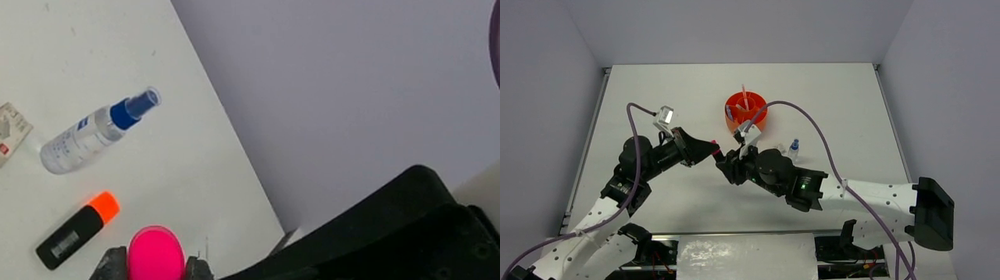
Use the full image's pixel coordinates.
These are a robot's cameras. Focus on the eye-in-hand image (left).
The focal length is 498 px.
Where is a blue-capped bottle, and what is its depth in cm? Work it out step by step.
Position in the image: (94, 134)
Opposite edges: (91, 115), (111, 145)
Size in pixels = sqrt((111 - 91)^2 + (145 - 115)^2) = 36 px
Actual size: about 2.9 cm
Distance from the camera = focal length * actual size / size in pixels = 498 * 2.9 / 36 = 40.1 cm
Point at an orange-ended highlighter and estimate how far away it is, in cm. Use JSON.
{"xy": [77, 235], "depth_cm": 44.0}
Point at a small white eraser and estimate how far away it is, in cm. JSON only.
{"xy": [0, 136], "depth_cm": 40.6}
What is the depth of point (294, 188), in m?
0.824
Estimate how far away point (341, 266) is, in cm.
18.8
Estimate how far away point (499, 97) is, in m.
0.649
